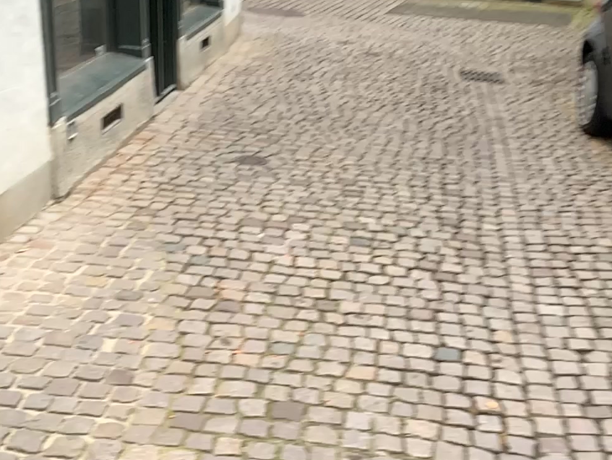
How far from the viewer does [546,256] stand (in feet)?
14.1

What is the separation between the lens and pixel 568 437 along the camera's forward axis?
114 inches

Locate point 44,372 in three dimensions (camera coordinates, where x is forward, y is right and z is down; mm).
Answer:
(3075, -804, 437)

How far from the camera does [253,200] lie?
15.7ft

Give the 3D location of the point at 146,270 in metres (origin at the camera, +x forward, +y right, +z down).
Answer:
(3.89, -0.62, 0.16)

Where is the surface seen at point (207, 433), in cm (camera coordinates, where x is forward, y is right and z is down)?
(281, -28, 57)

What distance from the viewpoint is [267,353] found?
3.29 meters

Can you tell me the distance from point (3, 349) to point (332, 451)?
3.78 ft

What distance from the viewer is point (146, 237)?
13.8ft

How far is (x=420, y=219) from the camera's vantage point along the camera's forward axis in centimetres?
470

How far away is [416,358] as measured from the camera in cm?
332

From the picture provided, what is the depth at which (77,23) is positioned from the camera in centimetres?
476

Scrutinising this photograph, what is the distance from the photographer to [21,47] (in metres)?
3.95
